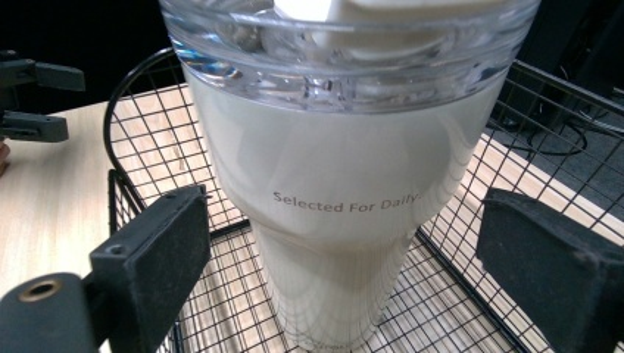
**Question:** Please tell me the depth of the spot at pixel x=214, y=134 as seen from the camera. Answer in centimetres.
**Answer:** 9.2 centimetres

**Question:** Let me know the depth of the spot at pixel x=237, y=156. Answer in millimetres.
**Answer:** 88 millimetres

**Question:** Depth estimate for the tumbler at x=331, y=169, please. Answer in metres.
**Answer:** 0.078 metres

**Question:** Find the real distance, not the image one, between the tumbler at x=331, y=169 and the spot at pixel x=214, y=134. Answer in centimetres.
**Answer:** 3.7 centimetres

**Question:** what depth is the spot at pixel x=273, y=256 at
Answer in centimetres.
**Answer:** 13.5 centimetres

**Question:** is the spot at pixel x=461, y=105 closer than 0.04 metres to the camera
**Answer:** no

